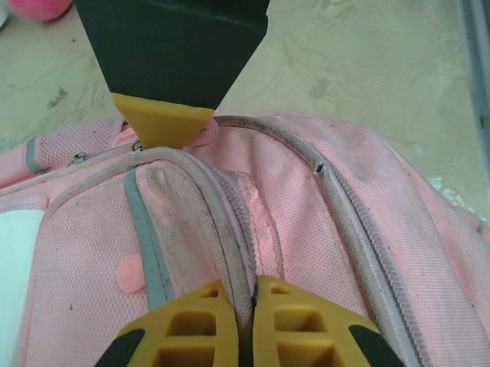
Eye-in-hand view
(1) Tell me the distance from the camera to the bag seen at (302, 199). Measure in inches. Reply in plain English.
Solution: Its depth is about 4.2 in.
(2) To point the jaws dead-on at the bag, how much should they move horizontally and vertically in the gripper's own frame in inches? Reply in plain English.
Solution: Go 0.8 in right and 0.8 in up.
